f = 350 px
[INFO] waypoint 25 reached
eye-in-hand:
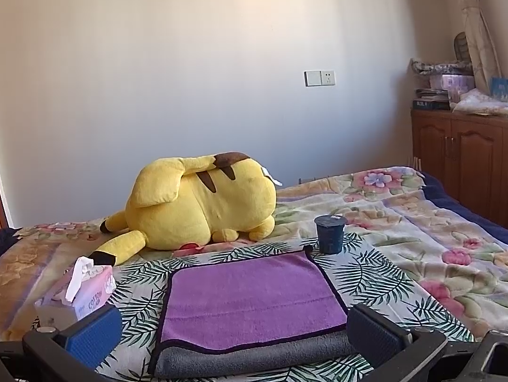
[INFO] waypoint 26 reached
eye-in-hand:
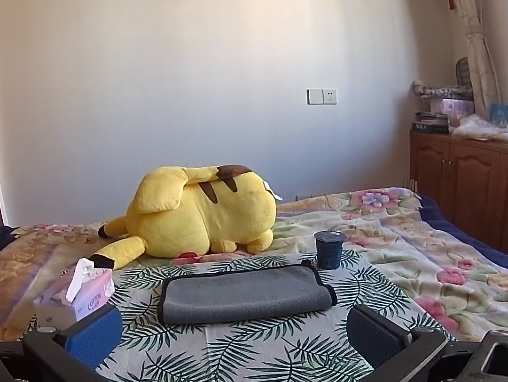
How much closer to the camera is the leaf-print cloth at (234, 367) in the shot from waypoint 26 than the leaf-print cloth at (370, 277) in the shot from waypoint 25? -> 6.2 inches
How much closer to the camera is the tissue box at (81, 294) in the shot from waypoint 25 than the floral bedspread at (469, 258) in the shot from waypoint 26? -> 7.5 inches
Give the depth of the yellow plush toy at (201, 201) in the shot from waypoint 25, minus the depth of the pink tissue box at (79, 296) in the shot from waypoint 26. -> 12.9 inches
